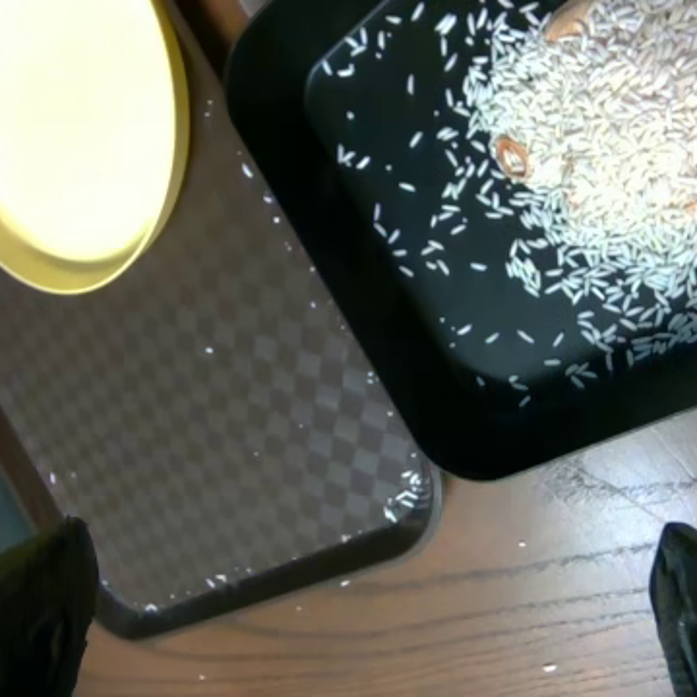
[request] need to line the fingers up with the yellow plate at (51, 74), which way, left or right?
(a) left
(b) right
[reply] a
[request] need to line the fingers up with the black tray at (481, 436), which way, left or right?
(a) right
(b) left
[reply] a
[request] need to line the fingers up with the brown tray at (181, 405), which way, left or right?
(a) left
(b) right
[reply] a
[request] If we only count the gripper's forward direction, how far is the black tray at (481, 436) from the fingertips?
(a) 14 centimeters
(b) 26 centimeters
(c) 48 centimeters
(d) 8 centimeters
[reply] a
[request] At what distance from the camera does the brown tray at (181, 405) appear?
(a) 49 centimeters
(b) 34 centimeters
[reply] b
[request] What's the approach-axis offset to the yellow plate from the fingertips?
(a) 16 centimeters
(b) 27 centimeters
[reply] b
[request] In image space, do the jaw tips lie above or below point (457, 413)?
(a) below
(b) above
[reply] a
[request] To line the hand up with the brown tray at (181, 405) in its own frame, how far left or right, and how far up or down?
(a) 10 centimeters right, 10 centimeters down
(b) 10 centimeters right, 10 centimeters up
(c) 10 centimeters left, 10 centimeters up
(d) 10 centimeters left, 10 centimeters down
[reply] d
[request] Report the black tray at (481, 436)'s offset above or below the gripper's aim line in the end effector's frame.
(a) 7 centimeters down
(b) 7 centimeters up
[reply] a
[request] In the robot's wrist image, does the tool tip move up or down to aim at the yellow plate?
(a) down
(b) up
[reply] b
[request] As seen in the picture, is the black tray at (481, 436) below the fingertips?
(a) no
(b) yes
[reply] a
